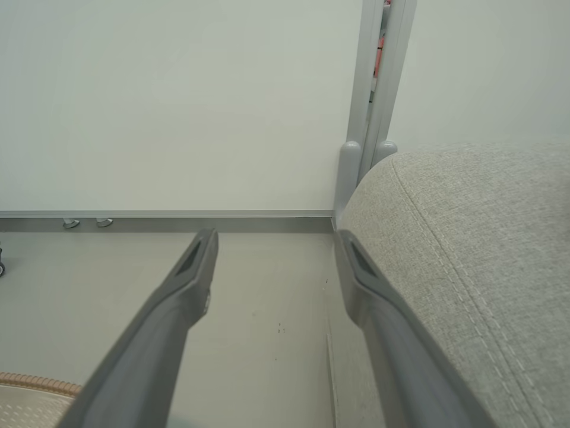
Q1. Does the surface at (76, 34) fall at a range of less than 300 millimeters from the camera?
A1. No

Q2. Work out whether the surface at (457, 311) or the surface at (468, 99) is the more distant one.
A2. The surface at (468, 99)

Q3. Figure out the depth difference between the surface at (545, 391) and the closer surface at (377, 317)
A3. 36 millimeters

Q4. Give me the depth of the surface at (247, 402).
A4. 400 millimeters

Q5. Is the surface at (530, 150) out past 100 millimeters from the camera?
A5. Yes

